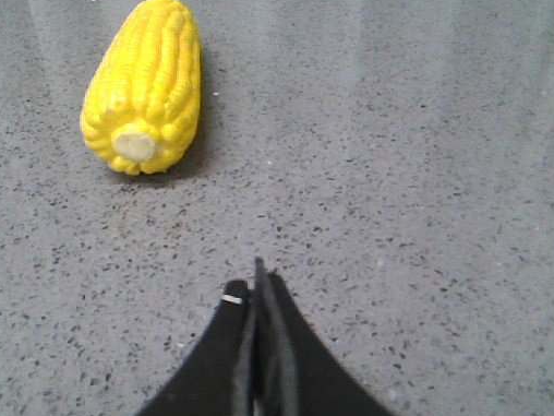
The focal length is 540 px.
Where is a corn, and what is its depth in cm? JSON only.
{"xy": [145, 84], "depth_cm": 22.6}
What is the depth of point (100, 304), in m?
0.184
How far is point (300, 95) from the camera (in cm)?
31.3
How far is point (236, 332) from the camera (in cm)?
8.9
